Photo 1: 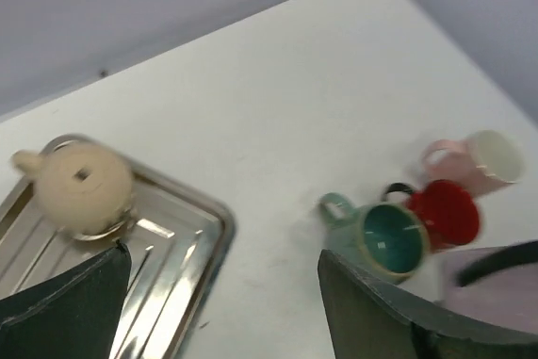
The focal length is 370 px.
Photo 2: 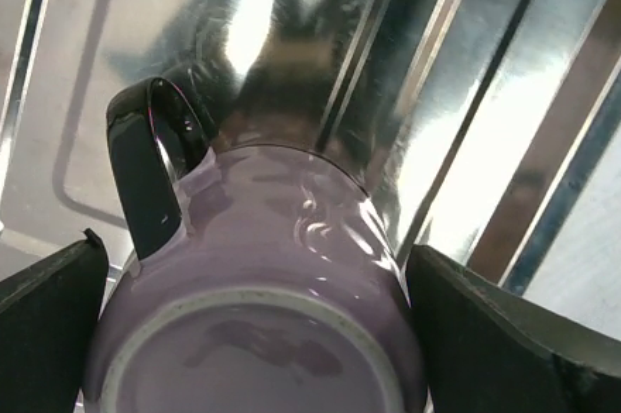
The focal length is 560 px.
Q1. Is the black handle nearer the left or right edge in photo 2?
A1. left

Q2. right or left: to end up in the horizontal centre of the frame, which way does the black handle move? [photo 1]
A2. left

